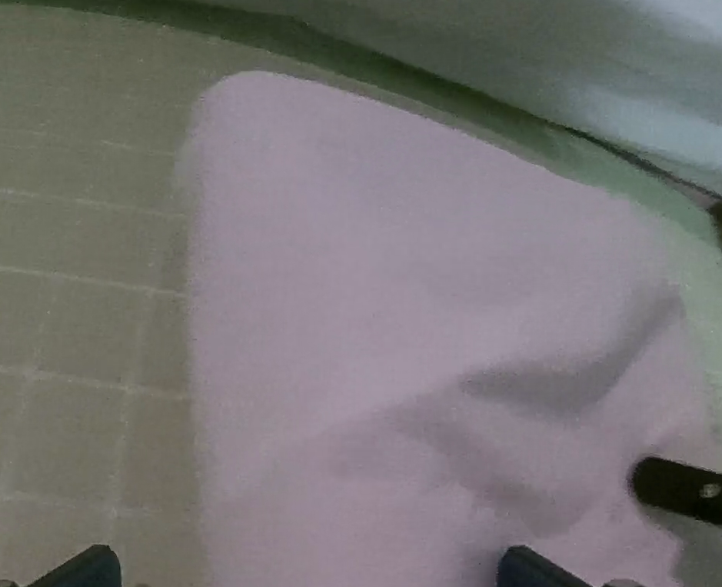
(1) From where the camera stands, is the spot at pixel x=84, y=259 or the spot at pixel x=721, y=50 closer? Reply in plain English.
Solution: The closer one is the spot at pixel x=84, y=259.
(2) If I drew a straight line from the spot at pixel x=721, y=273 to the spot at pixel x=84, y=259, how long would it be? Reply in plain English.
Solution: 58.8 cm or so.
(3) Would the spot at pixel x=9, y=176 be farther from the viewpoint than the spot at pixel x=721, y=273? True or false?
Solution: False.
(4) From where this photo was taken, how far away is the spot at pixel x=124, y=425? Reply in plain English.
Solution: Approximately 18.8 cm.
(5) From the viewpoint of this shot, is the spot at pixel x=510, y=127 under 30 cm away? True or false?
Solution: False.
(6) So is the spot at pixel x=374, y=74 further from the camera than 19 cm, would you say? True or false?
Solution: True.
